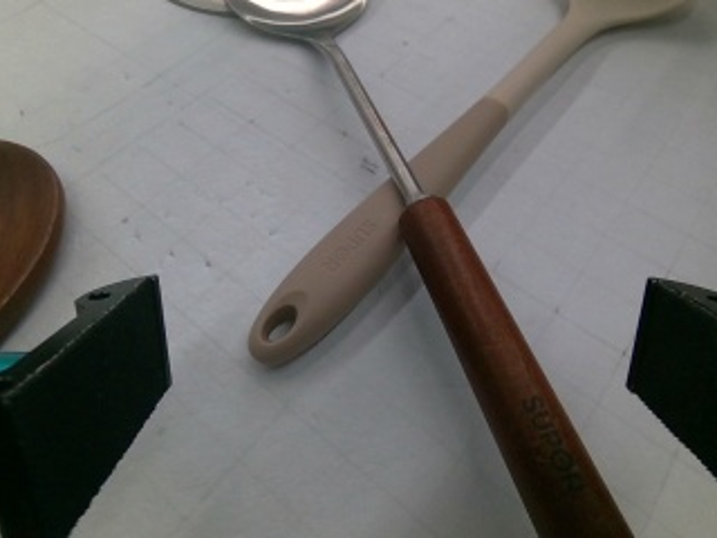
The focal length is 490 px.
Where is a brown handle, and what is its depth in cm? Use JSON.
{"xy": [561, 487], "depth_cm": 10.4}
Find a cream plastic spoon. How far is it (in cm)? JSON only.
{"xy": [348, 263], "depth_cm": 15.3}
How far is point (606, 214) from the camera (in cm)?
18.3
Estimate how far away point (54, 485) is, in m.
0.063
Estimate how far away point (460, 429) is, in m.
0.141
